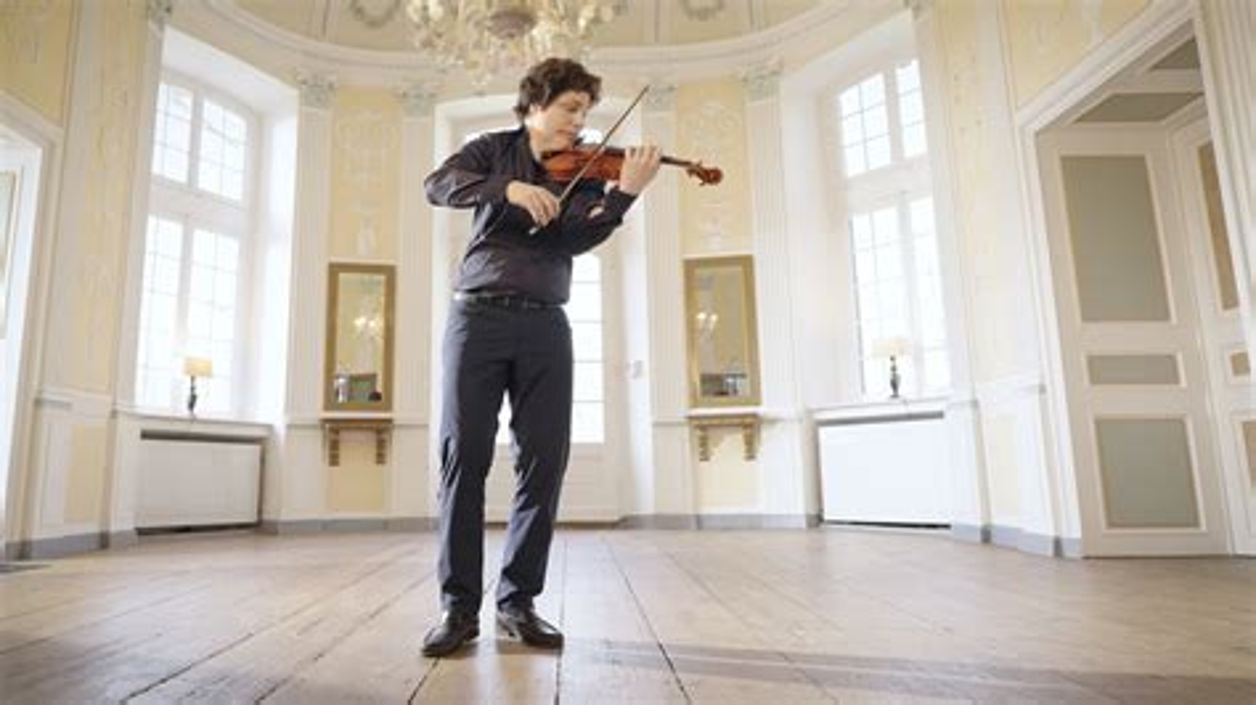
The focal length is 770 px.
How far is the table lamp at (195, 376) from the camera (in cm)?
524.8
